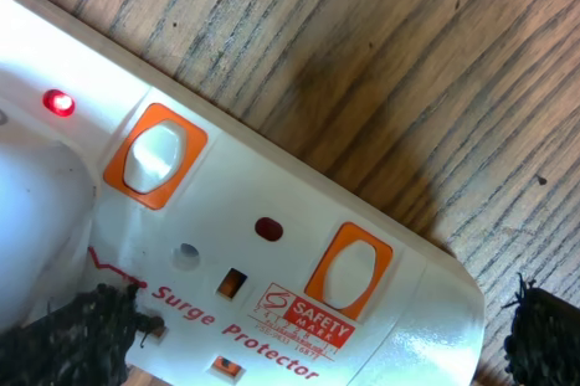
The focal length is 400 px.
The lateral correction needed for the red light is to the left.
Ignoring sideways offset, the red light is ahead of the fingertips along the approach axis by 15 mm.
